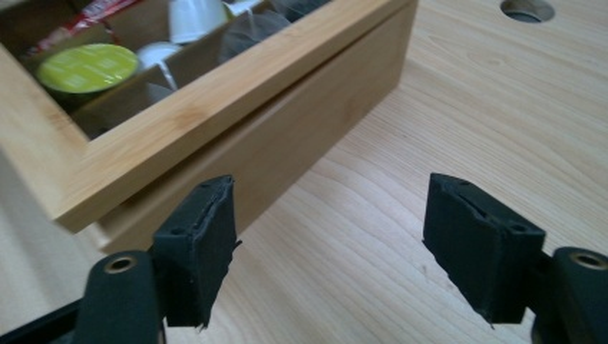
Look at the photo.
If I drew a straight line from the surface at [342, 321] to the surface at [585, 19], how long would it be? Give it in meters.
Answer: My estimate is 0.361 m.
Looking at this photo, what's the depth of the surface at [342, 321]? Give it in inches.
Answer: The depth is 6.5 in.
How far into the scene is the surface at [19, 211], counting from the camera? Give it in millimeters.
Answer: Roughly 217 mm.
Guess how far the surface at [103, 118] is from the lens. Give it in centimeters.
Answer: Approximately 16.9 cm.
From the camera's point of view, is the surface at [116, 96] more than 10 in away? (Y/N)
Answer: N
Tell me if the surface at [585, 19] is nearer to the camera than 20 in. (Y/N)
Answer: Y
